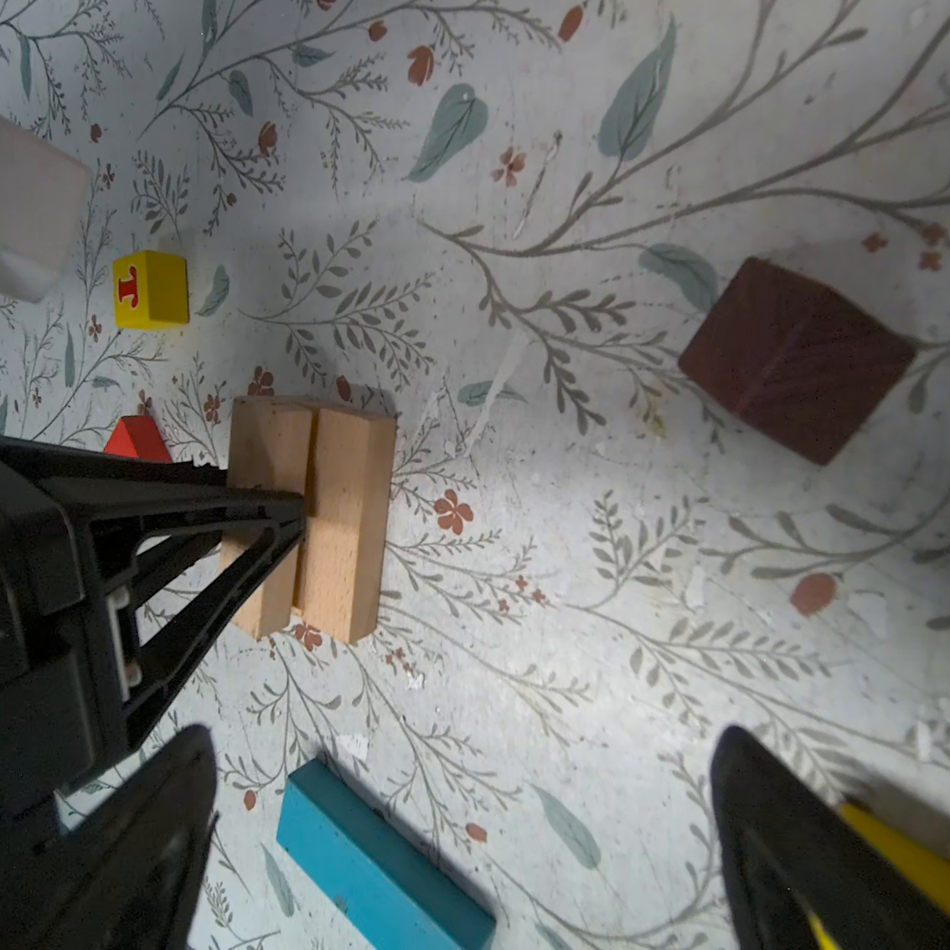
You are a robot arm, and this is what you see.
Operator: sideways offset the teal bar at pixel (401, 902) vs gripper
Robot: left: 2.0 cm
Operator: What vertical offset, in the gripper frame, lies between the teal bar and the gripper's approach axis?
Options: up: 13.0 cm | down: 13.0 cm
Robot: down: 13.0 cm
